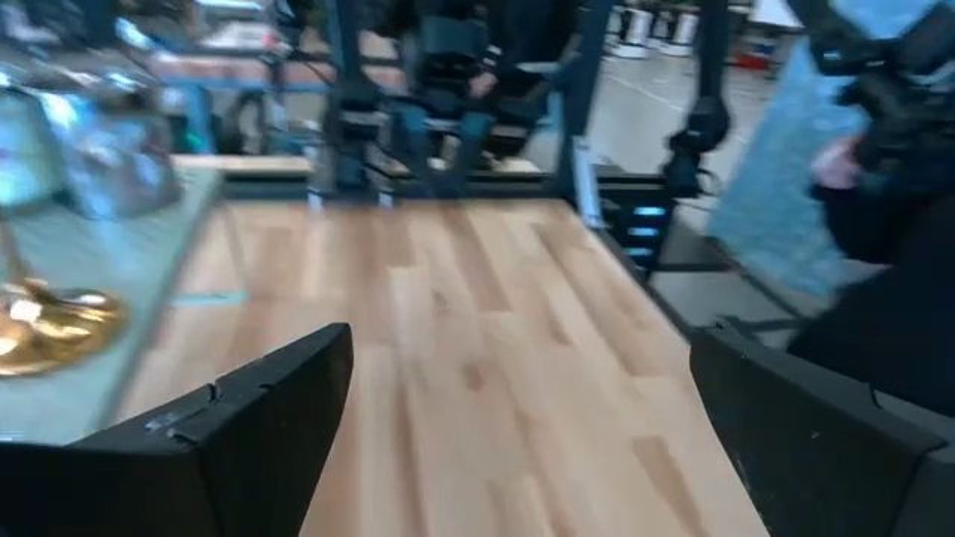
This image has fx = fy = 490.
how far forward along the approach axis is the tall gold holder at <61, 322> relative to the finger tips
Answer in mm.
Along the gripper's pointing direction, the tall gold holder at <61, 322> lies ahead of the fingertips by 123 mm.

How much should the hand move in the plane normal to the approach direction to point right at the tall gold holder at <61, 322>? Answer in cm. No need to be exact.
The sideways and vertical offset from the gripper's axis to the tall gold holder at <61, 322> is 22 cm to the left and 5 cm down.

